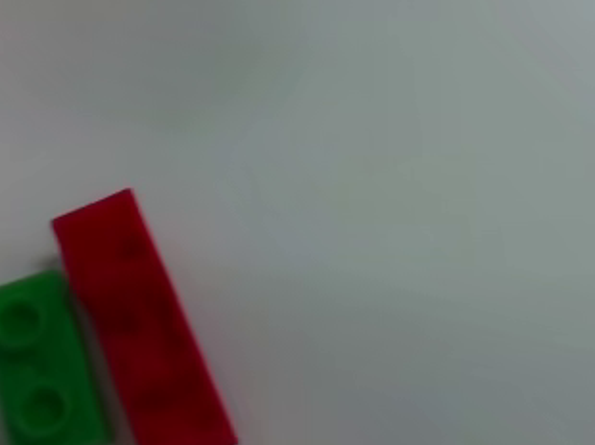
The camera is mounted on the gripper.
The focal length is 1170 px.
Pixel 507,298 appears at a camera distance of 8 inches.
From the lens, pixel 79,175 is about 8 inches away.
The distance separating pixel 91,302 and pixel 511,328 is roughly 3 inches.
Pixel 511,328 sits 8 inches from the camera.
From the viewpoint of this photo, pixel 375,254 is 8 inches away.
